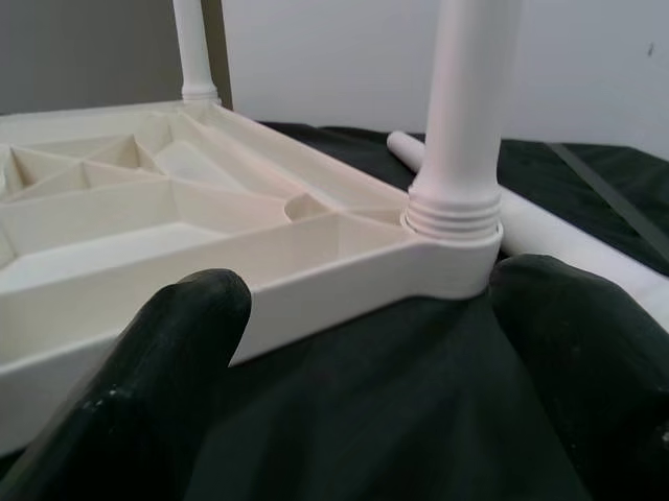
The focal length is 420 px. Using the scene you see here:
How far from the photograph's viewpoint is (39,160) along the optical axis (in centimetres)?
31.2

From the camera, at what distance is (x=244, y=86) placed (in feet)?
1.796

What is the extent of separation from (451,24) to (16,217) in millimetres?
253

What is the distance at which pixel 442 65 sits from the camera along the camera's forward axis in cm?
18.1

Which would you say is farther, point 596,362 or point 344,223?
point 344,223

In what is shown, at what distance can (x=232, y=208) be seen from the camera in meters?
0.261

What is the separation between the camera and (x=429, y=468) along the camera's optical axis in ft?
0.452

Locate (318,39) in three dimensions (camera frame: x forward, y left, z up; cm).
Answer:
(51.7, 2.0, 25.6)

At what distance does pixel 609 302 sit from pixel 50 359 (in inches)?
5.90

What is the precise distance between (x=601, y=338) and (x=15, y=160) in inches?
15.14

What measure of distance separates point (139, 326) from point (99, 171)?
0.271m

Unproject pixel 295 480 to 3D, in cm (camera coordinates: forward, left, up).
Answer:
(13.2, 1.2, -7.4)

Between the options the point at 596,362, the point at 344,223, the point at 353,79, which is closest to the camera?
the point at 596,362

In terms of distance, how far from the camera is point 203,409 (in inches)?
2.94

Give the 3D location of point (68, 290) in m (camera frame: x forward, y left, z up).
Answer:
(0.166, 0.105, -0.017)

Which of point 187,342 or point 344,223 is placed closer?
point 187,342

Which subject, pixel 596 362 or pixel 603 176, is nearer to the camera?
pixel 596 362

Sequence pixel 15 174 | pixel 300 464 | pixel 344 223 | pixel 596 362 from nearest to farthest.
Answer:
pixel 596 362 → pixel 300 464 → pixel 344 223 → pixel 15 174

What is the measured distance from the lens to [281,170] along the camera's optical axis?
1.226 feet

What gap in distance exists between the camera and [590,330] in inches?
2.63

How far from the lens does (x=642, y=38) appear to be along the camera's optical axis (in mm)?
479

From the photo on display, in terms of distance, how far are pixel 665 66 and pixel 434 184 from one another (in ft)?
1.560

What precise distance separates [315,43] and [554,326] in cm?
52.2
